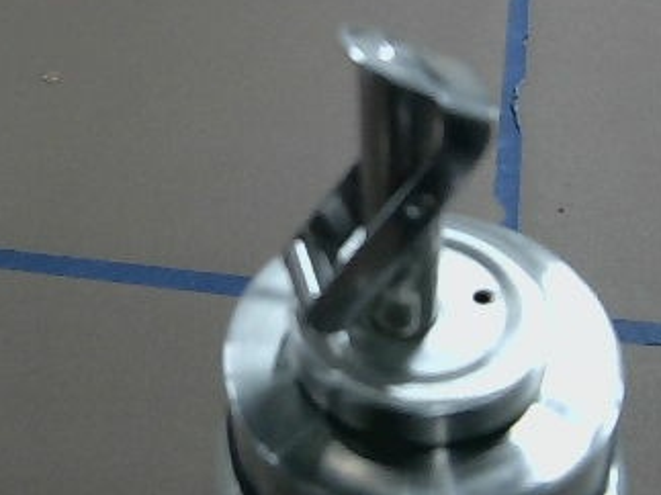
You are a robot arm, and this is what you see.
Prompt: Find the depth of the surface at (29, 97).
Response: Its depth is about 0.436m.

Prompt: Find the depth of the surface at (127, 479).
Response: Its depth is about 0.297m.

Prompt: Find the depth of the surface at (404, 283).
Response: Its depth is about 0.112m.

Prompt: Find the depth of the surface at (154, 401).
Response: Its depth is about 0.317m.

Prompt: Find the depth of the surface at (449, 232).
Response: Its depth is about 0.130m.

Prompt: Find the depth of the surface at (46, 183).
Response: Its depth is about 0.394m.

